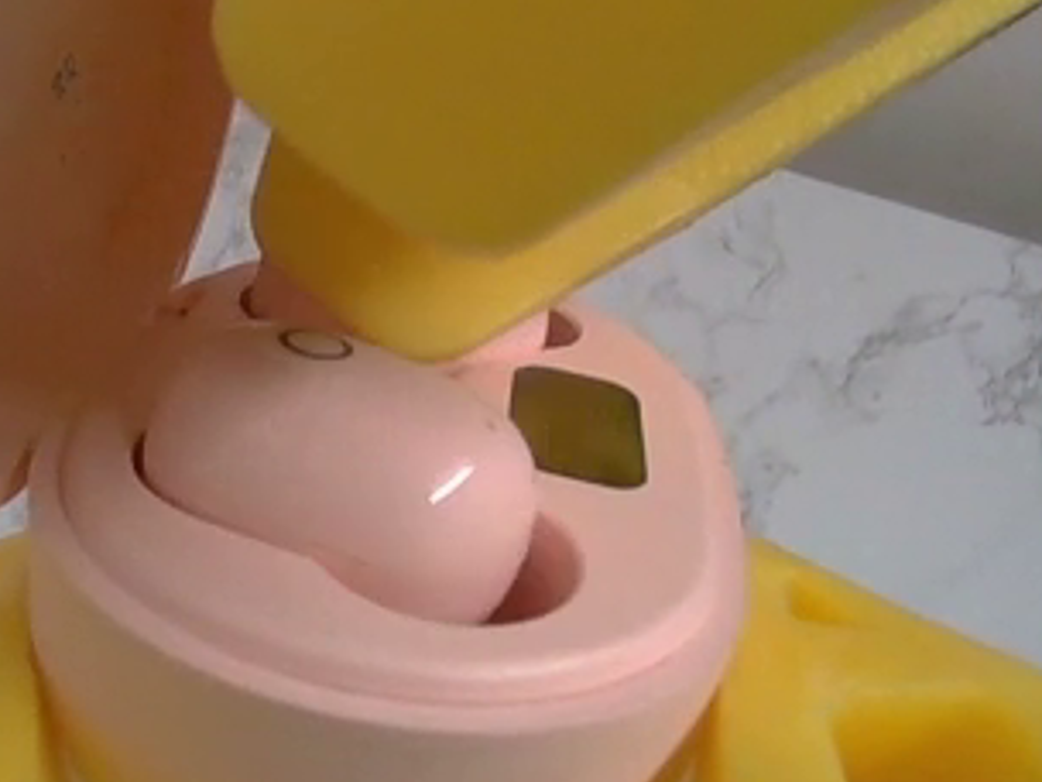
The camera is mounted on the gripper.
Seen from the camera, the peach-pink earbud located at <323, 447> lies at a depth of six centimetres.
